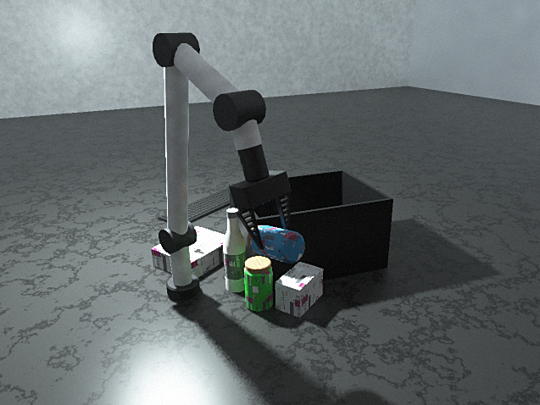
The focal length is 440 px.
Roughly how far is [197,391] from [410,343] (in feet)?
1.572

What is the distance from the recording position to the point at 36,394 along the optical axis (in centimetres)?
86.7

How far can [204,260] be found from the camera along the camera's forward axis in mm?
1277

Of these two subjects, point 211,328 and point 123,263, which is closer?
point 211,328

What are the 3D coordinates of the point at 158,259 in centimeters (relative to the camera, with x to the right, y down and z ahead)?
(-33.4, 17.2, 131.2)

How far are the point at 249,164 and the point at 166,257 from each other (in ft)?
1.922

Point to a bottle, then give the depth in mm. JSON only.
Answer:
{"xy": [234, 253], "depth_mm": 1150}

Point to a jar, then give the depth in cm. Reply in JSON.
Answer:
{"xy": [258, 284], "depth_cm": 107.2}

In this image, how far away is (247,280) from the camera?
3.556ft

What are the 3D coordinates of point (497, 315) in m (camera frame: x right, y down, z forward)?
(0.559, 0.279, 1.075)

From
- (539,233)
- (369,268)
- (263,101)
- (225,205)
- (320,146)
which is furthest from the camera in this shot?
(320,146)

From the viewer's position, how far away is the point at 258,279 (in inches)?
42.00

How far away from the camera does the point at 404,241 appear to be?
1462 millimetres

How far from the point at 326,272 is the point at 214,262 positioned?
33.8 cm

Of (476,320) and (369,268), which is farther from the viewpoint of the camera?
(369,268)

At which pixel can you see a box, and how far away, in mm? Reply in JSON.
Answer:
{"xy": [298, 289], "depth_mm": 1056}

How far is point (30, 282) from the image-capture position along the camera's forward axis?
1263mm

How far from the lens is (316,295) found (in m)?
1.142

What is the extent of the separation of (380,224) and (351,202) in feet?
0.719

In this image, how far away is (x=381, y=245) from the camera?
4.143 feet
